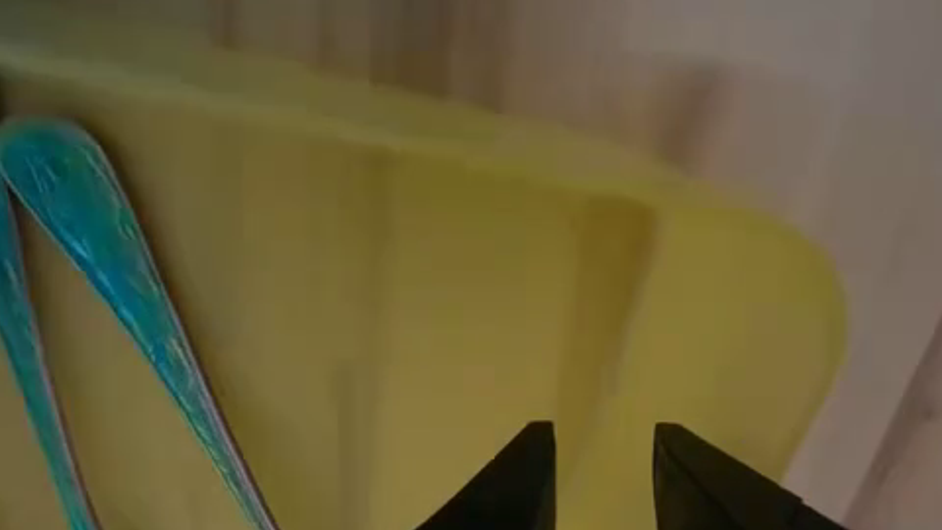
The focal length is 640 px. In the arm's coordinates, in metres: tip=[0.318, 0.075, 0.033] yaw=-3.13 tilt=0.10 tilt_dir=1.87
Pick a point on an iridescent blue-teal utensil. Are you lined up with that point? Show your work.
Iridescent blue-teal utensil: at (50, 156)
Going straight down, the gripper lands at: (599, 342)
Error right in the picture ≈ -0.108 m
Error up in the picture ≈ 0.046 m
Picture right, in the arm's axes = (cos(yaw), sin(yaw)) = (cos(-3.13), sin(-3.13)) = (-1.000, -0.012)
Picture up, in the arm's axes = (-sin(yaw), cos(yaw)) = (0.012, -1.000)
Move = error right · picture right + error up · picture up = -0.108 · (-1.000, -0.012) + 0.046 · (0.012, -1.000) = (0.109, -0.045) m
Target = tip + move = (0.318, 0.075) + (0.109, -0.045) = (0.427, 0.030) m
Distance to move = √(0.109² + (-0.045)²) = 0.118 m
Lined up (within 0.02 m)? 0.118 ≥ 0.02, so no
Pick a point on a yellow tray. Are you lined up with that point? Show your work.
Yellow tray: at (454, 275)
Going straight down, the gripper lands at: (599, 342)
Error right in the picture ≈ -0.033 m
Error up in the picture ≈ 0.018 m
Picture right, in the arm's axes = (cos(yaw), sin(yaw)) = (cos(-3.13), sin(-3.13)) = (-1.000, -0.012)
Picture up, in the arm's axes = (-sin(yaw), cos(yaw)) = (0.012, -1.000)
Move = error right · picture right + error up · picture up = -0.033 · (-1.000, -0.012) + 0.018 · (0.012, -1.000) = (0.033, -0.018) m
Target = tip + move = (0.318, 0.075) + (0.033, -0.018) = (0.351, 0.057) m
Distance to move = √(0.033² + (-0.018)²) = 0.038 m
Lined up (within 0.02 m)? 0.038 ≥ 0.02, so no
